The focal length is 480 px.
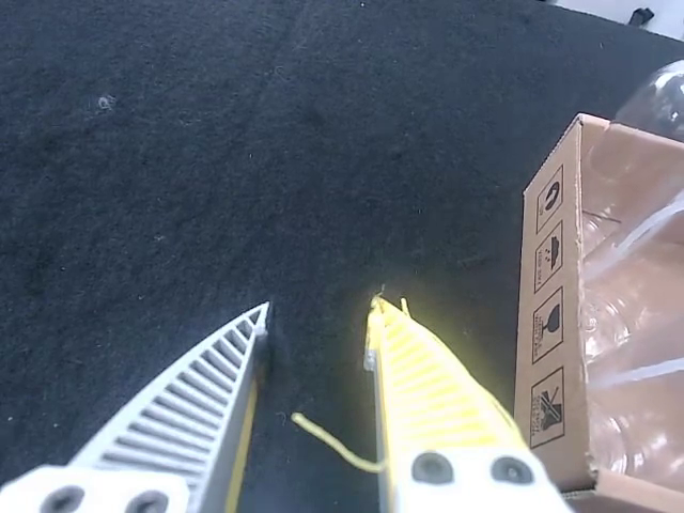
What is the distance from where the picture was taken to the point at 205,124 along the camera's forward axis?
0.237 meters

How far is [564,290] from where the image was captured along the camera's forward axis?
0.512 ft

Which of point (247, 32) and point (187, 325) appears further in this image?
point (247, 32)

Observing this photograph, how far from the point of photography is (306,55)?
10.93 inches

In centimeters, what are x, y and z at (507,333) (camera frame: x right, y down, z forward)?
(6.3, 2.9, 18.2)

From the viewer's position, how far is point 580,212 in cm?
16.2

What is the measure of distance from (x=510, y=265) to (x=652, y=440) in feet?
0.252

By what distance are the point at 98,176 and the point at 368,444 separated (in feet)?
0.521

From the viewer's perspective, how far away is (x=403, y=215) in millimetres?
210

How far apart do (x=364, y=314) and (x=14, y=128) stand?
18.6cm

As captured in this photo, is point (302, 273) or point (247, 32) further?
point (247, 32)

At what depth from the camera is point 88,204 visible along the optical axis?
20.2 centimetres

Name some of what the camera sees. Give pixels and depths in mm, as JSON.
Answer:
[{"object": "box wall", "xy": [553, 320], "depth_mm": 158}]

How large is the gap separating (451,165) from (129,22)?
0.207m

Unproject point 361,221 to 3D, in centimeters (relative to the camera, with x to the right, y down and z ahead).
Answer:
(0.9, -1.5, 20.6)

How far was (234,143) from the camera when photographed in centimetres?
23.0

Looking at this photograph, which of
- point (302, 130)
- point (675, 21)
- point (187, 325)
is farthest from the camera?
point (675, 21)

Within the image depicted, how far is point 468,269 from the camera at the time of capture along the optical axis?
0.196m
